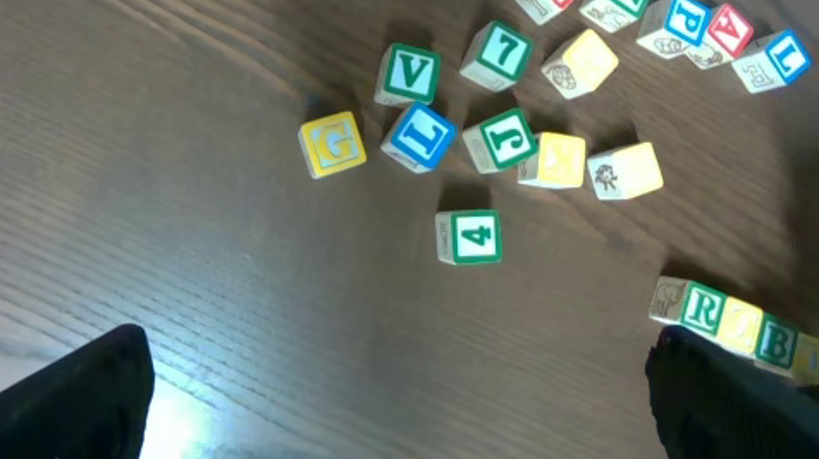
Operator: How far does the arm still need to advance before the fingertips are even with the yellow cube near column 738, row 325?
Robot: 20.5 cm
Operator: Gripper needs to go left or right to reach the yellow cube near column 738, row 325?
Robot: right
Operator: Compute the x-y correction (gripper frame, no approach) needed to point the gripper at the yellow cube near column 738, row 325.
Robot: 22.2 cm to the right, 18.2 cm down
